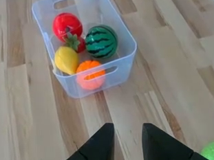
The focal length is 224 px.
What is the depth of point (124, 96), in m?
0.402
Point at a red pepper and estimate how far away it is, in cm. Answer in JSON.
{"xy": [67, 25], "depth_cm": 43.0}
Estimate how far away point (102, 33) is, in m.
0.397
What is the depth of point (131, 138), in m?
0.363
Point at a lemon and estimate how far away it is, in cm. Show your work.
Location: (67, 58)
Opposite edges: (54, 56), (79, 63)
Size in pixels = sqrt((79 - 54)^2 + (63 - 56)^2) = 26 px
Actual size ≈ 4.5 cm
Distance from the camera = focal length * actual size / size in pixels = 224 * 4.5 / 26 = 38.8 cm
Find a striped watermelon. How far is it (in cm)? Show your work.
Location: (101, 41)
Opposite edges: (85, 41), (117, 41)
Size in pixels = 117 - 85 = 32 px
Actual size ≈ 5.8 cm
Distance from the camera = focal length * actual size / size in pixels = 224 * 5.8 / 32 = 40.6 cm
